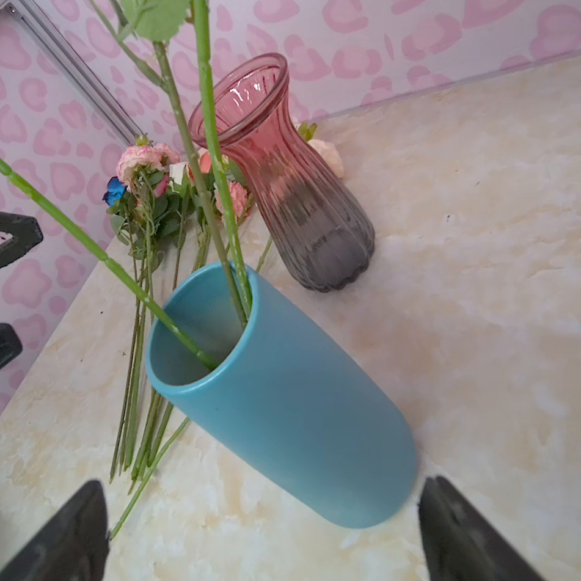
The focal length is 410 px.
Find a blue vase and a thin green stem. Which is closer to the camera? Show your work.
Blue vase: at (291, 405), depth ≈ 20.1 cm
Thin green stem: at (201, 15), depth ≈ 13.6 cm
Compare the depths: 13.6 < 20.1
Answer: thin green stem
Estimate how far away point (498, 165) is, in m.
0.431
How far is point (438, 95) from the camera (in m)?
0.545
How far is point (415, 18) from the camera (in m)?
0.529
